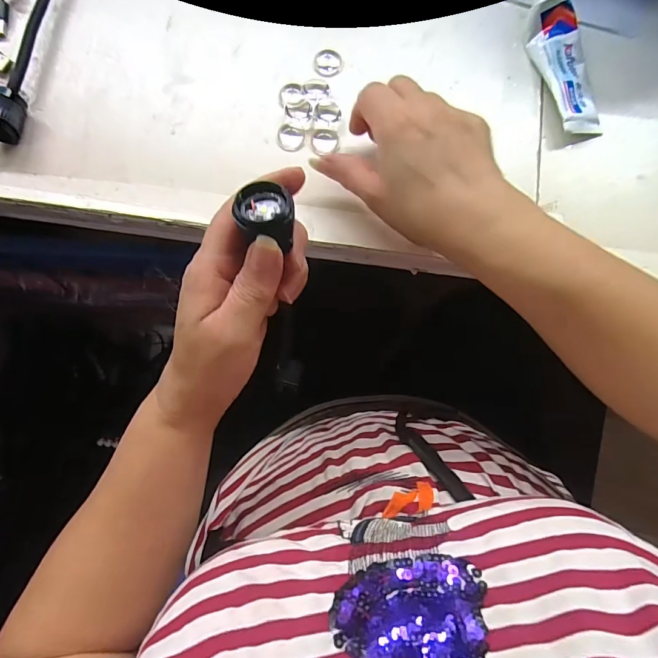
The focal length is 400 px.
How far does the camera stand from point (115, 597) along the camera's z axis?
0.235 metres

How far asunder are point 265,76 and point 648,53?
12.39 inches

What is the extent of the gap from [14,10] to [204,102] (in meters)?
0.180

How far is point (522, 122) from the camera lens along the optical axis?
311 millimetres

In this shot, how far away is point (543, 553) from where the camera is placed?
0.642ft

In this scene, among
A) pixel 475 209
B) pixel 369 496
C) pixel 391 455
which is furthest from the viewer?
pixel 391 455

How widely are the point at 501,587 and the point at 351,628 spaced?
0.072 meters

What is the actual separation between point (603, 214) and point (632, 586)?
0.244m

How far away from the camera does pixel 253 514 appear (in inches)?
11.74

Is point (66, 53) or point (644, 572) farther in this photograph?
point (66, 53)

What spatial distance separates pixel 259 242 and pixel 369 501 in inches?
7.31

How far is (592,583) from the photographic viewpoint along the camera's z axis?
179 mm

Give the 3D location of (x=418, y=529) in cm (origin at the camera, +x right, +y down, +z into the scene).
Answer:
(4.9, 11.0, 22.2)

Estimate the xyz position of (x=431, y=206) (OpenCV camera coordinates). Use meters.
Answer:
(0.058, -0.069, 0.229)

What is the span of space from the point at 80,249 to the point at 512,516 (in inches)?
24.24

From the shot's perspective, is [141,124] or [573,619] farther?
[141,124]

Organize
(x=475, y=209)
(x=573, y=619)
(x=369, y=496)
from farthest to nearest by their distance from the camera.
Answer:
(x=369, y=496)
(x=475, y=209)
(x=573, y=619)

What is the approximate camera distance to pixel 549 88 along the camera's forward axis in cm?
30.6

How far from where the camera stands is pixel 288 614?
0.604 ft

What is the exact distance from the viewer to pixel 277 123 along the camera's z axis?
0.309m

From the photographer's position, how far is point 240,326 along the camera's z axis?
0.196 m

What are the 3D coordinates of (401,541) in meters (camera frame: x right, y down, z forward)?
(0.038, 0.112, 0.212)

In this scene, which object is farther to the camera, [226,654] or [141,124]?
[141,124]
